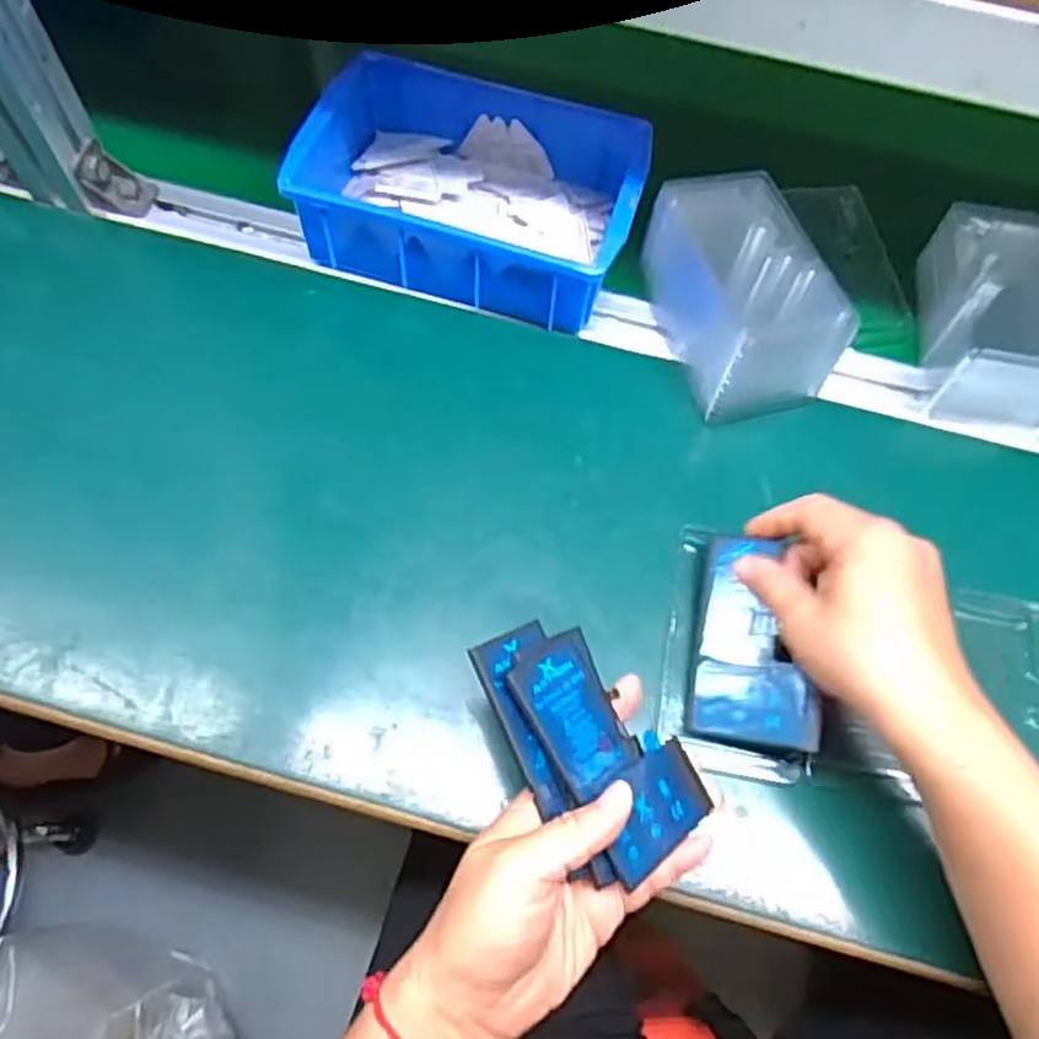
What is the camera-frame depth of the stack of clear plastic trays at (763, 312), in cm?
48.9
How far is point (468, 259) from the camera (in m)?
0.483
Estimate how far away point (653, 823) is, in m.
0.356
